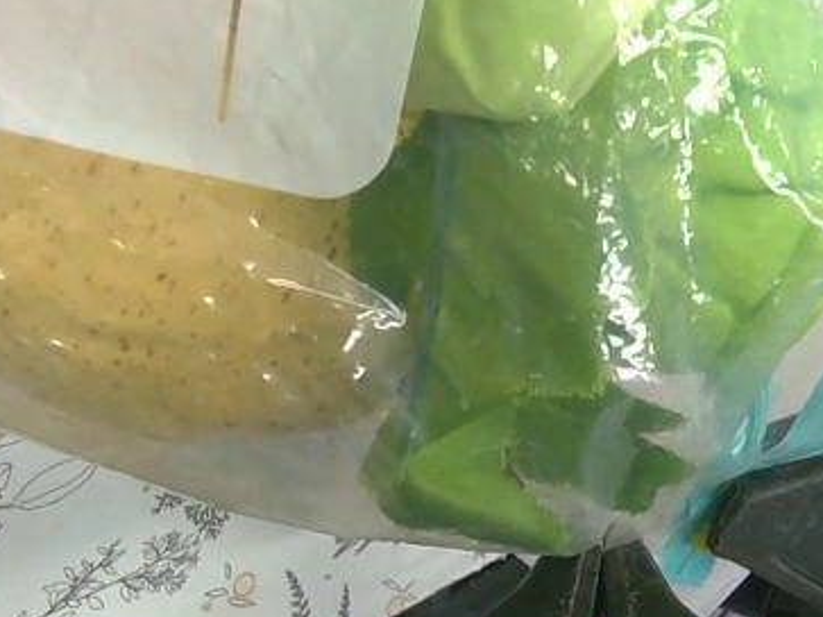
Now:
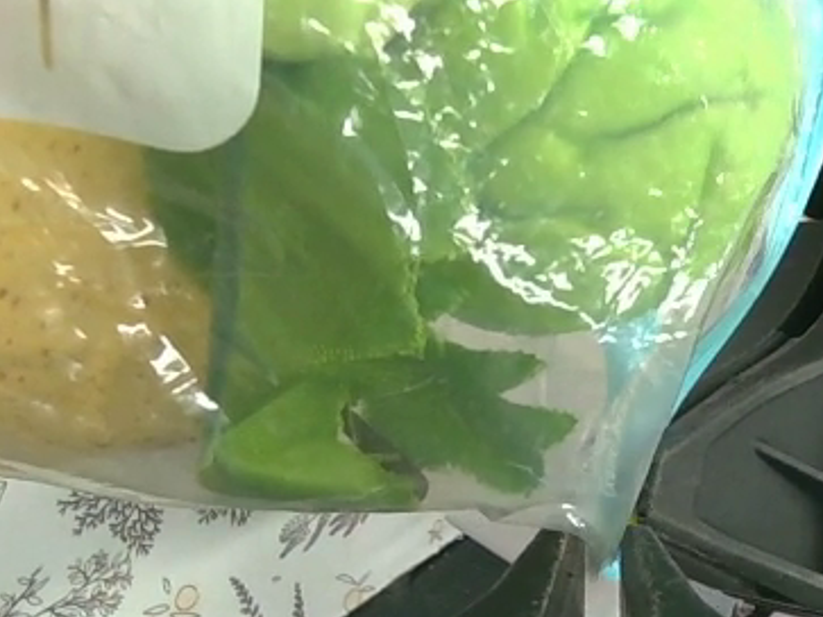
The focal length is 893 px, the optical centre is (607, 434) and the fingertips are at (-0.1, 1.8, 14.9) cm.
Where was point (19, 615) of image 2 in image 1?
[95, 582]
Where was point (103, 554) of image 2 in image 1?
[175, 534]
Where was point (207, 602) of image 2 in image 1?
[262, 591]
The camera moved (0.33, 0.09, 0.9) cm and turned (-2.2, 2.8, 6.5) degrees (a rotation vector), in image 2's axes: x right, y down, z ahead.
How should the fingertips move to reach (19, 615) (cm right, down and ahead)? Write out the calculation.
In image 1: (95, 582)
Lens distortion: small
With the camera's turn undone = (95, 582) rotated by (2.2, -2.8, -6.5) degrees = (58, 611)
Shift in x = 58 - 19 = 39 px
Pixels from centre = 58 - 607 = -549 px
Depth = (focal length * move right - pixels from centre * move ahead) / shift = (893 * 0.33 - (-549) * 0.9) / 39 = (294.69 - (-494.1)) / 39 = 788.79 / 39 = 20.2 cm
Right of the camera ≈ -13.5 cm
Down from the camera ≈ 4.2 cm
Offset = (right, down, depth) - fingertips = (-13.5, 4.2, 20.2) - (-0.1, 1.8, 14.9) = (-13.4, 2.4, 5.3) cm
Would the fingertips close on that exact spot? no
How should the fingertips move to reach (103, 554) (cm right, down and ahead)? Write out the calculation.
In image 1: (175, 534)
Lens distortion: small
With the camera's turn undone = (175, 534) rotated by (2.2, -2.8, -6.5) degrees = (135, 553)
Shift in x = 135 - 103 = 32 px
Pixels from centre = 135 - 607 = -472 px
Depth = (focal length * move right - pixels from centre * move ahead) / shift = (893 * 0.33 - (-472) * 0.9) / 32 = (294.69 - (-424.8)) / 32 = 719.49 / 32 = 22.5 cm
Right of the camera ≈ -12.9 cm
Down from the camera ≈ 3.1 cm
Offset = (right, down, depth) - fingertips = (-12.9, 3.1, 22.5) - (-0.1, 1.8, 14.9) = (-12.8, 1.3, 7.6) cm
Would the fingertips close on that exact spot? no
